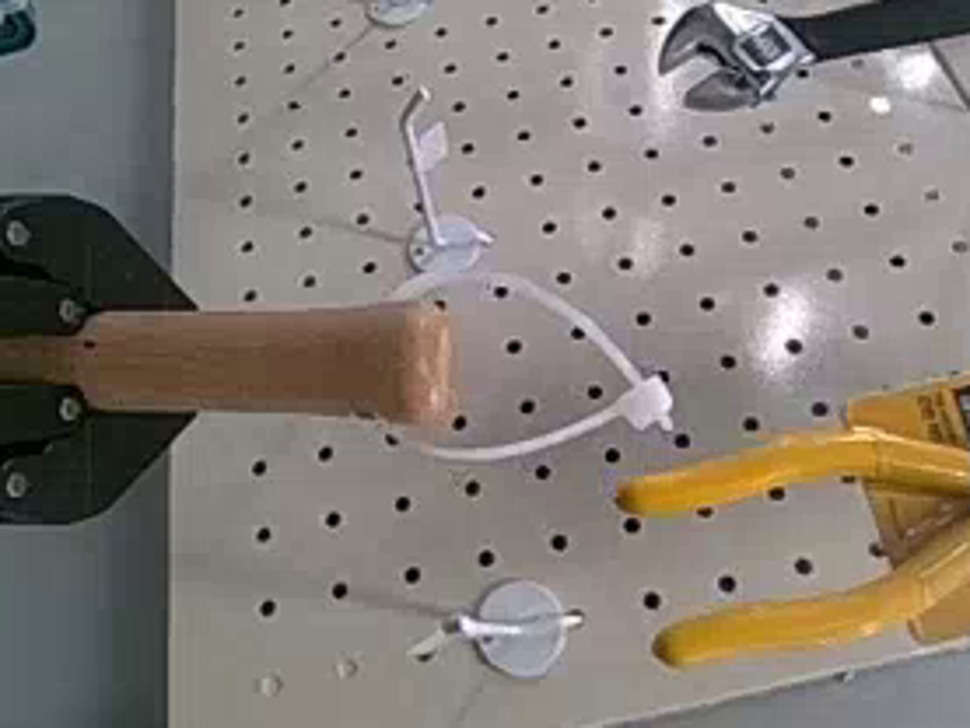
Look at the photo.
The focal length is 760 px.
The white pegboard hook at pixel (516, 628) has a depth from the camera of twenty-eight centimetres.
